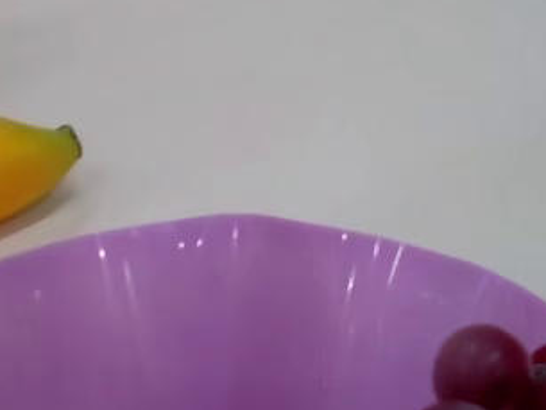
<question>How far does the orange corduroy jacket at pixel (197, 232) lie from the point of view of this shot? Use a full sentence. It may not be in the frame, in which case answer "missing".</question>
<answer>missing</answer>
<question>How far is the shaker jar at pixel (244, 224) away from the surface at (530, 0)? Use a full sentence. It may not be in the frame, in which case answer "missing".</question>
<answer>missing</answer>
